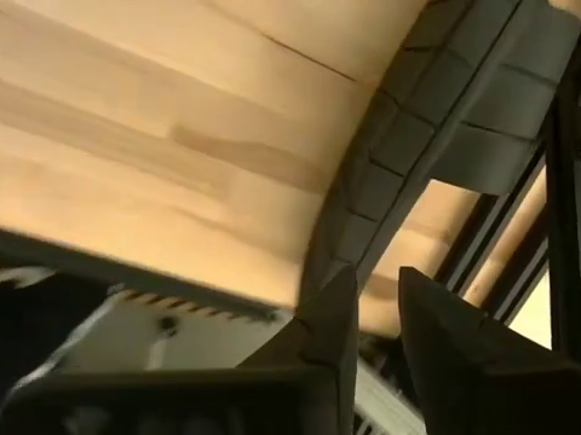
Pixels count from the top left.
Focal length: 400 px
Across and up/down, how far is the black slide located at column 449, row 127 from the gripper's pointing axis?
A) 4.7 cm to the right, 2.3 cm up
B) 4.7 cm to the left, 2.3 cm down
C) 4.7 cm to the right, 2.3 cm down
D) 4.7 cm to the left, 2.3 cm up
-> A)
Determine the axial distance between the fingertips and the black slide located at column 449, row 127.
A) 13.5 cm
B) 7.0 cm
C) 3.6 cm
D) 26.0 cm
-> A)
